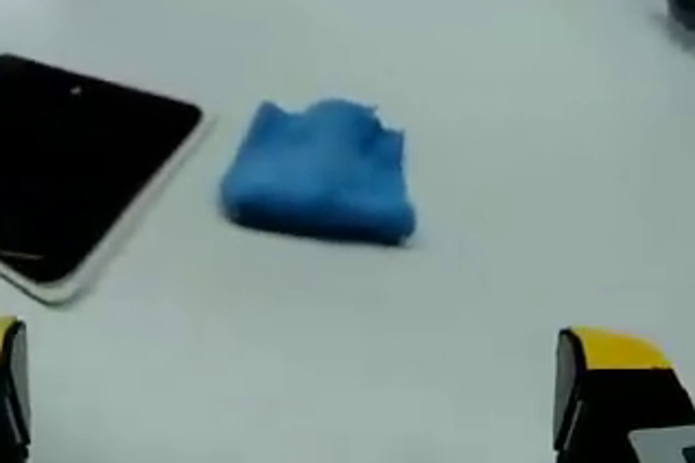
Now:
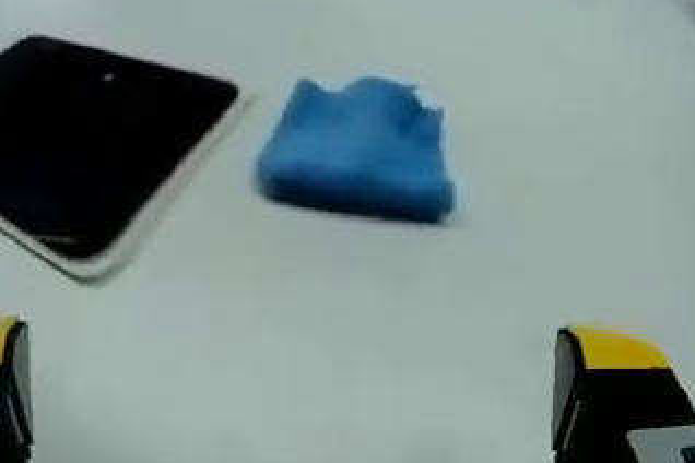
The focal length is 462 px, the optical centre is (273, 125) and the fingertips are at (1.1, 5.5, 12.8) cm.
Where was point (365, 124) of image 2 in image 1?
[326, 147]
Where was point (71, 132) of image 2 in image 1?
[37, 152]
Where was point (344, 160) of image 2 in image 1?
[306, 183]
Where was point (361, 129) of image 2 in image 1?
[323, 152]
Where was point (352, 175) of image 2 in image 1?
[314, 198]
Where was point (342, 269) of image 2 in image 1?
[305, 292]
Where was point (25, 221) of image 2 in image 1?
out of view
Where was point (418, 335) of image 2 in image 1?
[384, 356]
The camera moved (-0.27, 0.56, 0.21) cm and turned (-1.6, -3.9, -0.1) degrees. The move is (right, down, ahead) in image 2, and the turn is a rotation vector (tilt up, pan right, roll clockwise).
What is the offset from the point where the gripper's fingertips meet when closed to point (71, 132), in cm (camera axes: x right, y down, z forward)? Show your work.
Match in image 1: (37, 152)
Lens distortion: too large to triangulate
Estimated depth ≈ 26.9 cm
Right of the camera ≈ -12.6 cm
Down from the camera ≈ 0.4 cm
Offset = (right, down, depth) - fingertips = (-12.6, 0.4, 26.9) - (1.1, 5.5, 12.8) = (-13.7, -5.1, 14.1) cm
Between the fingers? no
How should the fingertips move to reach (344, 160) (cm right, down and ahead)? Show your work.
Match in image 1: (306, 183)
Lens distortion: too large to triangulate
Estimated depth ≈ 22.2 cm
Right of the camera = (x - centre x) * depth / focal length = (344 - 273) * 22.2 / 462 = 3.4 cm
Down from the camera = (y - centre y) * depth / focal length = (160 - 125) * 22.2 / 462 = 1.7 cm
Offset = (right, down, depth) - fingertips = (3.4, 1.7, 22.2) - (1.1, 5.5, 12.8) = (2.3, -3.8, 9.4) cm
Between the fingers? no
